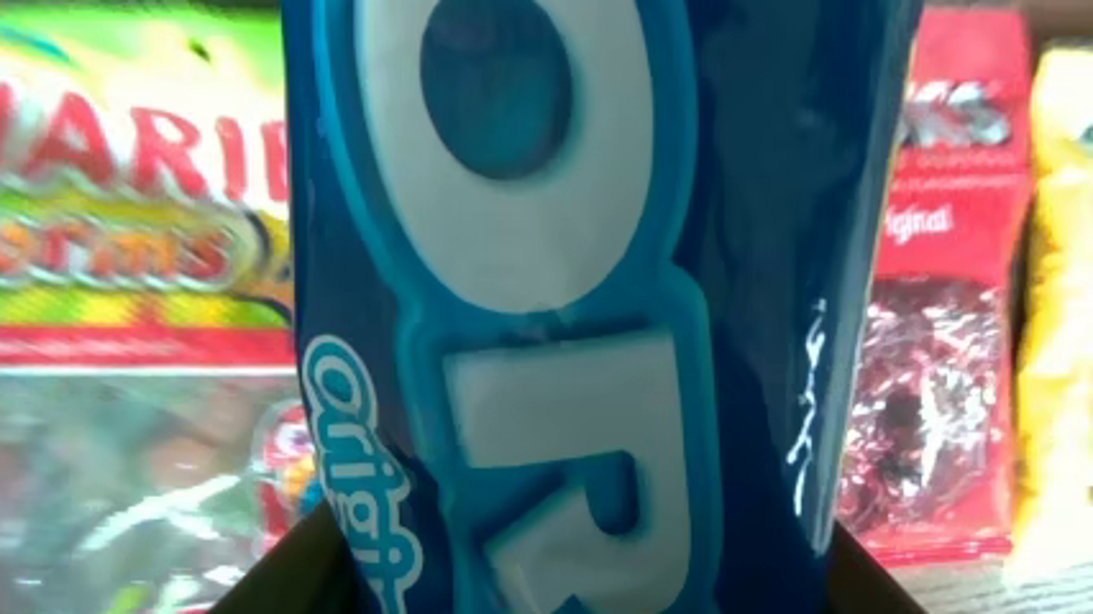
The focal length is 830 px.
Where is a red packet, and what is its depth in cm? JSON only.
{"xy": [927, 477], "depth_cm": 23.7}
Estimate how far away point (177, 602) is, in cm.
18.3
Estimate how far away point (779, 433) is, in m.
0.061
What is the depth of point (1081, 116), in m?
0.251
